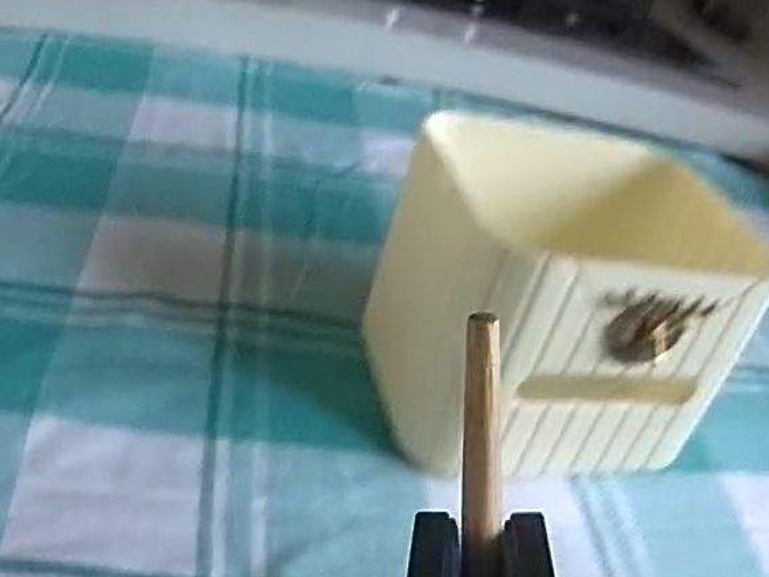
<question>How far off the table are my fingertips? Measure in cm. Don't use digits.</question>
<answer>seventeen centimetres</answer>
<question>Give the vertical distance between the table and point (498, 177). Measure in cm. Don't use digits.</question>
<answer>ten centimetres</answer>
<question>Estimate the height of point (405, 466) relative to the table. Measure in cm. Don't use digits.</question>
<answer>zero centimetres</answer>
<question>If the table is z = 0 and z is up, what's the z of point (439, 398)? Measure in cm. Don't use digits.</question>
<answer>four centimetres</answer>
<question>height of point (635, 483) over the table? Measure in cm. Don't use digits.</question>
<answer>zero centimetres</answer>
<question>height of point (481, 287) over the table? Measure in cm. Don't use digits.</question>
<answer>ten centimetres</answer>
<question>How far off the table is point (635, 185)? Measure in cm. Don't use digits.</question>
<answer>ten centimetres</answer>
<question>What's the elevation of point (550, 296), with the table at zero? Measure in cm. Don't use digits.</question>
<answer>eleven centimetres</answer>
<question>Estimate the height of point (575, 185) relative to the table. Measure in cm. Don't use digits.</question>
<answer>ten centimetres</answer>
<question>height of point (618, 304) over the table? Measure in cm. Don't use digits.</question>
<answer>eleven centimetres</answer>
